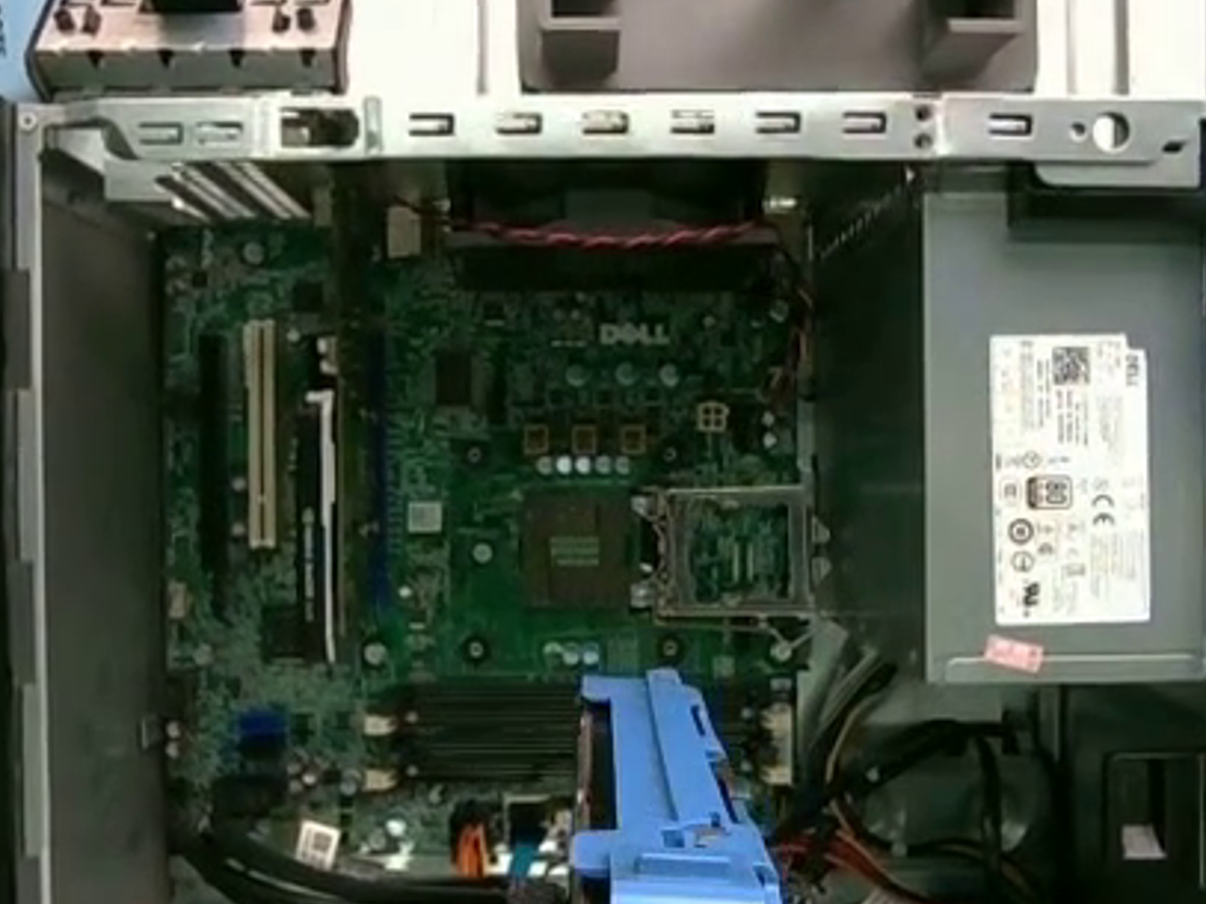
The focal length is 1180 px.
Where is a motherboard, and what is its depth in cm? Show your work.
Pixel: (543, 517)
Opposite edges: (168, 535), (811, 528)
Size in the image = √((811 − 168)² + (535 − 528)²) = 643 px
Real size ≈ 24.5 cm
Depth = focal length × real size / size in the image = 1180 × 24.5 / 643 = 45.0 cm
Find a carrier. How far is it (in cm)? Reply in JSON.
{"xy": [674, 884], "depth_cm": 13.3}
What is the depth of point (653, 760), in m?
0.19
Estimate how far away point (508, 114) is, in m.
0.30
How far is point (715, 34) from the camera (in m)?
0.46
